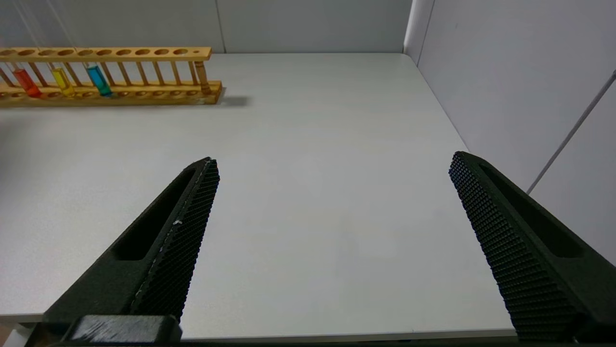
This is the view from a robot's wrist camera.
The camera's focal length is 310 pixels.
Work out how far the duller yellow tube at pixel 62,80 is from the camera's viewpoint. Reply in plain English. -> From the viewpoint of this photo, the duller yellow tube at pixel 62,80 is 53.1 centimeters away.
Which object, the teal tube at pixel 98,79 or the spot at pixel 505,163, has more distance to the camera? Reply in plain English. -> Ranking the teal tube at pixel 98,79 and the spot at pixel 505,163 by depth, the farther comes out as the teal tube at pixel 98,79.
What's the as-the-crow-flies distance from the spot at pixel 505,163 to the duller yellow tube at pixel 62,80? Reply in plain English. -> As the crow flies, the spot at pixel 505,163 to the duller yellow tube at pixel 62,80 is 70.8 centimeters.
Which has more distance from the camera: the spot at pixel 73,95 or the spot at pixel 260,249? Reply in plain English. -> Seen from the camera, of the spot at pixel 260,249 and the spot at pixel 73,95 the further one is the spot at pixel 73,95.
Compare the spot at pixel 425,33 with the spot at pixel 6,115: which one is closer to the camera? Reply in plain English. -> Between the spot at pixel 425,33 and the spot at pixel 6,115, the lens is nearest to the spot at pixel 6,115.
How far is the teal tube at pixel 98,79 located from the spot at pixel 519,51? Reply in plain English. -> The distance from the teal tube at pixel 98,79 to the spot at pixel 519,51 is 63.4 centimeters.
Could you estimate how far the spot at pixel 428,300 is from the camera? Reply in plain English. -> From the viewpoint of this photo, the spot at pixel 428,300 is 29.0 centimeters away.
